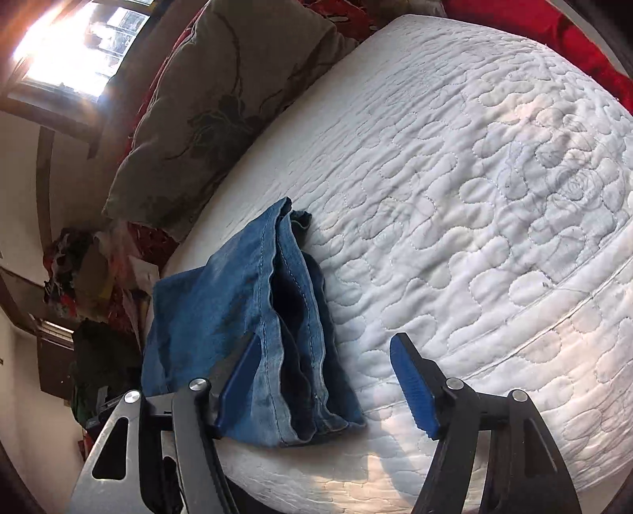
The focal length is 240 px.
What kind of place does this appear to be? It looks like a bedroom or other indoor room with a bed.
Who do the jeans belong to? I can't tell from the photo.
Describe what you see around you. A folded piece of blue denim lies on a white quilted surface, between the two jaws of my gripper. A greyish pillow with a plant design rests beyond it, with red fabric nearby. A bright window is at the upper left, and a pile of assorted items sits below it.
If I'm looking through this camera, how far away is the mattress at (454, 166), in cm? Format: JSON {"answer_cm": 12.0}
